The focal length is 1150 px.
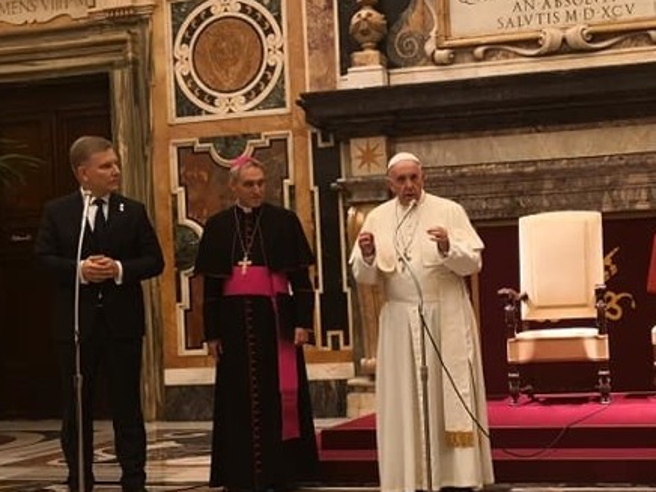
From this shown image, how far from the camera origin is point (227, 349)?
506cm

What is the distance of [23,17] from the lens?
9.40 meters

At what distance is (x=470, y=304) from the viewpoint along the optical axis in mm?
4684

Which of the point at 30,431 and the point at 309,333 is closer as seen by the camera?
the point at 309,333

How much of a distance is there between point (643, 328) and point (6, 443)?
14.5ft

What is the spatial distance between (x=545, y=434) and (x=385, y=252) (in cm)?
136

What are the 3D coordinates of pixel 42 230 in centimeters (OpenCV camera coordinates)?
(-119, -6, 496)

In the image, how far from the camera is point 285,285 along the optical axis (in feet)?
16.9

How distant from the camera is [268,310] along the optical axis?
5062 mm

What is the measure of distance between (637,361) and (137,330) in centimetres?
414

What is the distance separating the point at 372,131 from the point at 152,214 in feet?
6.18

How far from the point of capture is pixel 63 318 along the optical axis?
4.87 meters

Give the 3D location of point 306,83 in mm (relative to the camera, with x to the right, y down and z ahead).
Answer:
(-156, -1204, 8622)

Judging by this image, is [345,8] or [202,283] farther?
[345,8]

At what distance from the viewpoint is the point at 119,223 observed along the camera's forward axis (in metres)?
4.93

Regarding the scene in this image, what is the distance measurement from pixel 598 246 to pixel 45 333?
4827 millimetres

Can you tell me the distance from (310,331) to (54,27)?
5051 mm

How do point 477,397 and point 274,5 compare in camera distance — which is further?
point 274,5

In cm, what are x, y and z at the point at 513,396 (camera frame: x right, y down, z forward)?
(113, 92, 691)

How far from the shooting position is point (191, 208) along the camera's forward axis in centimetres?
883

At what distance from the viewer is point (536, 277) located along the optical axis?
7076mm
